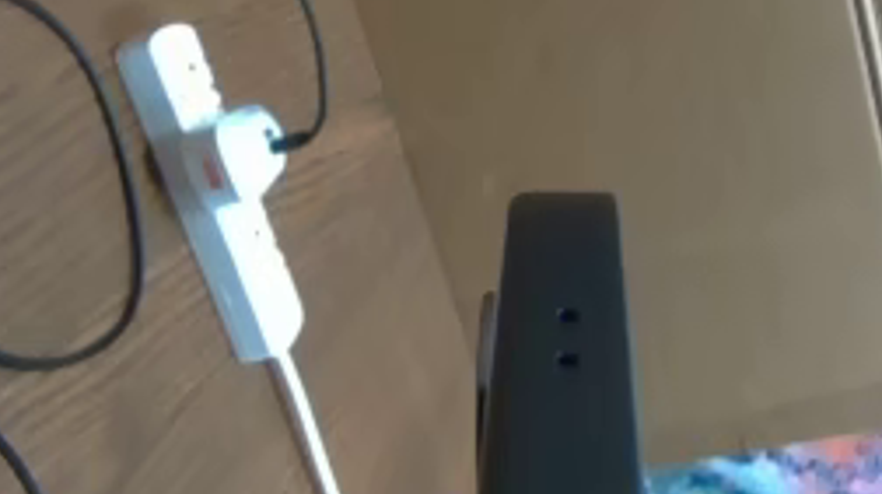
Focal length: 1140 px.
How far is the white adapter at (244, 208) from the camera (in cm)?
69.7
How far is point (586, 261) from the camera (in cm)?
11.3
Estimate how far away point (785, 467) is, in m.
1.117
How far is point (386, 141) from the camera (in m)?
1.020
